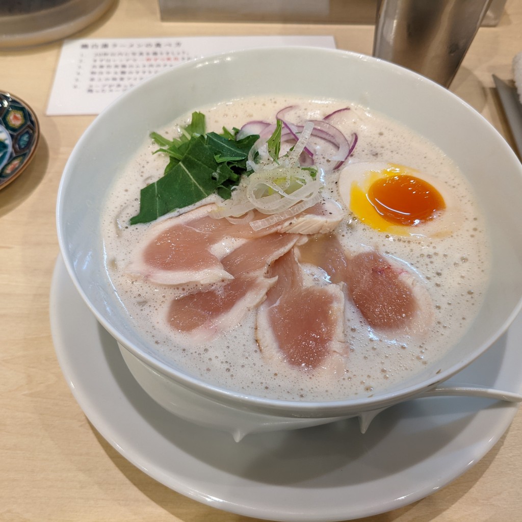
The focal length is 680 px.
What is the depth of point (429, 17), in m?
0.33
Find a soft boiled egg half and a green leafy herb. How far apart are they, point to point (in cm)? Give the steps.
Soft boiled egg half: pixel (397, 199), depth ≈ 28.2 cm
Green leafy herb: pixel (194, 170), depth ≈ 28.3 cm
Difference across the image ≈ 8.6 cm
Depth difference = 28.3 - 28.2 = 0.1 cm
Straight-line distance = sqrt(difference across the image^2 + depth difference^2) = sqrt(8.6^2 + 0.1^2) = 8.6 cm
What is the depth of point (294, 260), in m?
0.26
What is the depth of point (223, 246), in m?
0.27
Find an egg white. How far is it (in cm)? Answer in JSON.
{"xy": [371, 215], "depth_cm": 27.8}
